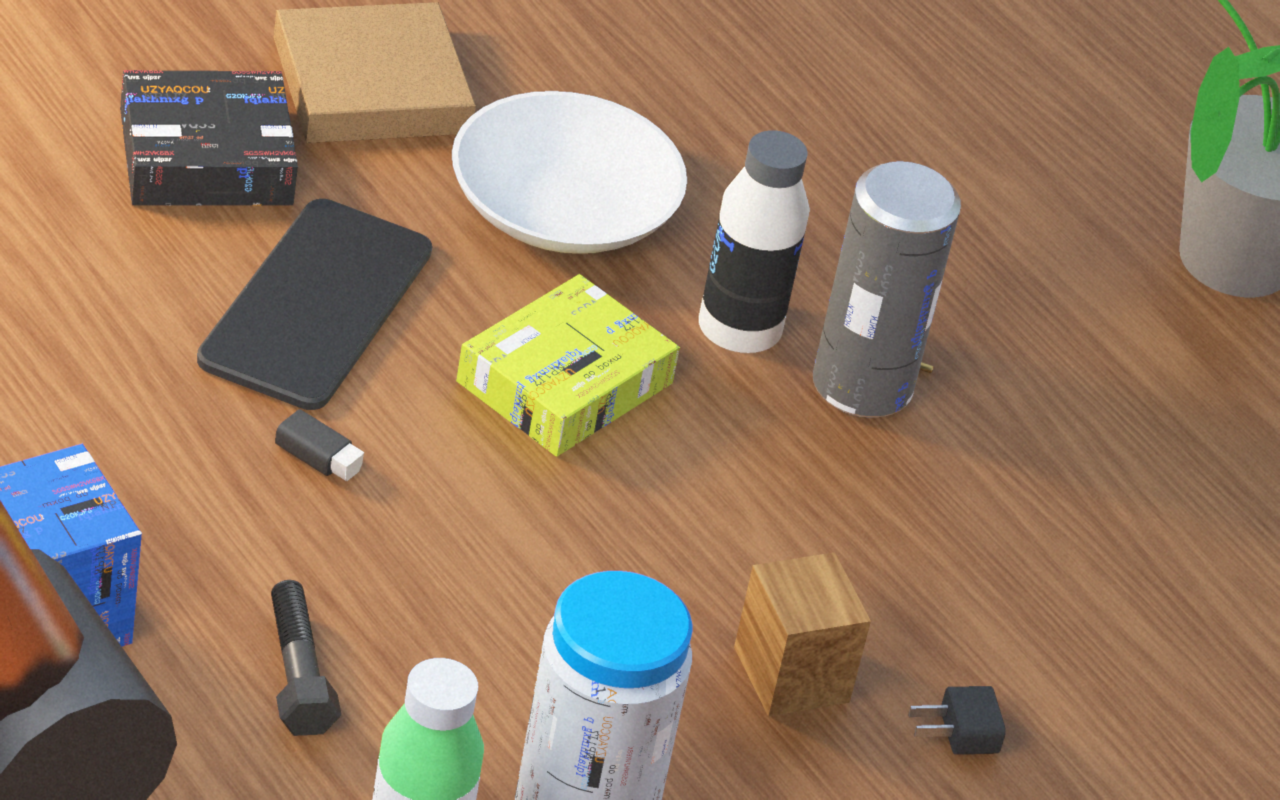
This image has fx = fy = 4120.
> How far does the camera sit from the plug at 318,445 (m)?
2.02
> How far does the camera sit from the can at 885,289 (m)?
2.05
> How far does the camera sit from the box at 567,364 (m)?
2.08
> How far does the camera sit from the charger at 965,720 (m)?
1.94
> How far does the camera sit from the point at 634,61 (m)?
2.31
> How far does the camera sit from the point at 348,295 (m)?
2.12
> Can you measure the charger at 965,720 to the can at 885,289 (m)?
0.24
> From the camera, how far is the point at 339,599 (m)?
1.97
